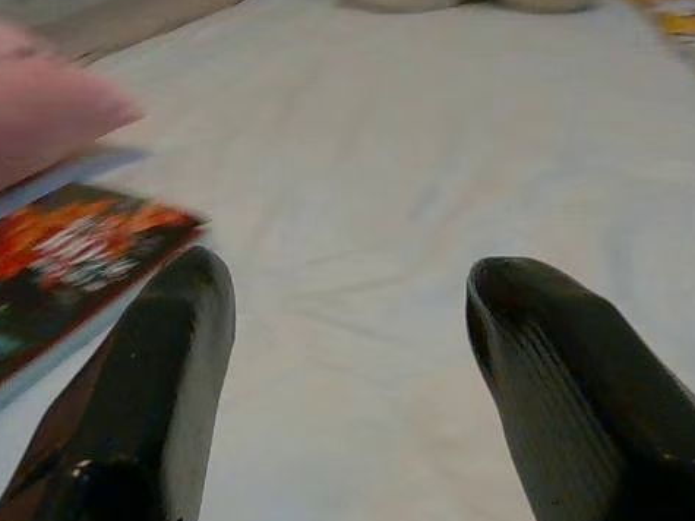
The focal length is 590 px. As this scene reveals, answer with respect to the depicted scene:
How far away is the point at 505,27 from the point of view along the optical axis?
87.6cm

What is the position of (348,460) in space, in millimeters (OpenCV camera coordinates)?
(0, 88, 268)

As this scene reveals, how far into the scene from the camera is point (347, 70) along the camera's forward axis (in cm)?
75.0

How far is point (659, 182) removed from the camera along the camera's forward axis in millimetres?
480

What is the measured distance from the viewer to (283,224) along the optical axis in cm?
41.7

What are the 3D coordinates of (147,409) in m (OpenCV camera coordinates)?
(-0.021, 0.015, 0.061)

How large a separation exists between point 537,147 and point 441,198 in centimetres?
13.9

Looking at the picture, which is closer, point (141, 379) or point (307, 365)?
point (141, 379)

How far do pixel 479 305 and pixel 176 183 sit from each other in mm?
401

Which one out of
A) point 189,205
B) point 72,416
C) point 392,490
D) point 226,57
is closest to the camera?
point 72,416

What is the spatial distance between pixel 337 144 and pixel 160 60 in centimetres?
36.7

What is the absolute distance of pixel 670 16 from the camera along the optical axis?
90.8 centimetres

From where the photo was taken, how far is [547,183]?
0.479 metres

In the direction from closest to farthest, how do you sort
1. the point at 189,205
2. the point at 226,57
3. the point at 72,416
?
the point at 72,416 < the point at 189,205 < the point at 226,57

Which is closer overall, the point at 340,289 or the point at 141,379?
the point at 141,379

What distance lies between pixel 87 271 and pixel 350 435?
0.186m

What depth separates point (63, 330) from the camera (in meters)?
0.307

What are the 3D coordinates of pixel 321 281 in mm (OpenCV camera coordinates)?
(-17, 13, 363)

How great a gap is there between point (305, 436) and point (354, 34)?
717mm

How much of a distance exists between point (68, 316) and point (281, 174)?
22.1 cm

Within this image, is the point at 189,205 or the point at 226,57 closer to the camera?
the point at 189,205

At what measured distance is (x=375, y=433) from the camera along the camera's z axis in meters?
0.278

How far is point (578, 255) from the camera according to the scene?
392 millimetres
